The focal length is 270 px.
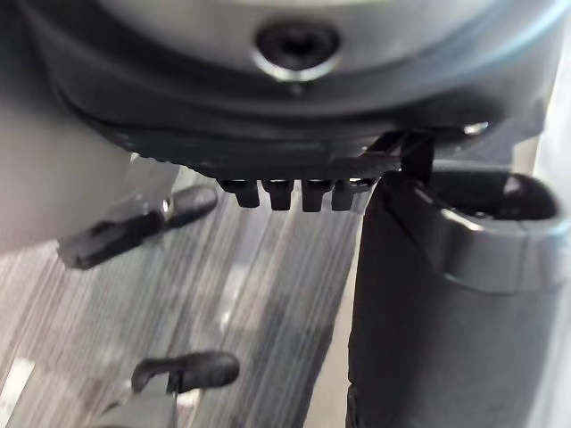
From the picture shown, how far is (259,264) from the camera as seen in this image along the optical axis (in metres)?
0.586

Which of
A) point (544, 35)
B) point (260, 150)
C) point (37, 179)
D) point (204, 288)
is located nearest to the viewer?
point (544, 35)

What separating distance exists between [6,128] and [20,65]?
0.023 meters

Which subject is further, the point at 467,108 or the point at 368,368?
the point at 368,368

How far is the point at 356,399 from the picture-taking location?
78 millimetres

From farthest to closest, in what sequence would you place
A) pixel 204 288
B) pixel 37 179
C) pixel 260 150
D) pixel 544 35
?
pixel 204 288
pixel 37 179
pixel 260 150
pixel 544 35

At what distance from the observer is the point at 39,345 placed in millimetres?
531

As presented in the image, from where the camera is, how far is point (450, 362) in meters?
0.051

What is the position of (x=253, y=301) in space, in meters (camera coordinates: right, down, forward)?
(-0.095, 0.161, 0.586)

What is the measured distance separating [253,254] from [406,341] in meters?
0.542

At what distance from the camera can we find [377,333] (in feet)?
0.210

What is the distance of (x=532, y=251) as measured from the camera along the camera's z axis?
42 millimetres

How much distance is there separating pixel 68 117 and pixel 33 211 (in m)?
0.042

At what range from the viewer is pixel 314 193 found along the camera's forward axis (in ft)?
0.401

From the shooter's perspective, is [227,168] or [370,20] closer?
[370,20]

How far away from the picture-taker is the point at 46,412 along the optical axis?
535mm

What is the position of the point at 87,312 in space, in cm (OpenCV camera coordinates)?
(-42.7, 17.1, 54.2)

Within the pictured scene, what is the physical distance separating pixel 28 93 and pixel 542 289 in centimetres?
12.4

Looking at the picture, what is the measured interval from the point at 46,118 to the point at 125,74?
5.9 cm

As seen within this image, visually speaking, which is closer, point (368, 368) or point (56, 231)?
point (368, 368)

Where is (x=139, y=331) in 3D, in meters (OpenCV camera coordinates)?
(-0.328, 0.213, 0.555)

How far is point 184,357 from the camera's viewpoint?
0.567 m

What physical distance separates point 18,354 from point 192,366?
1.146ft
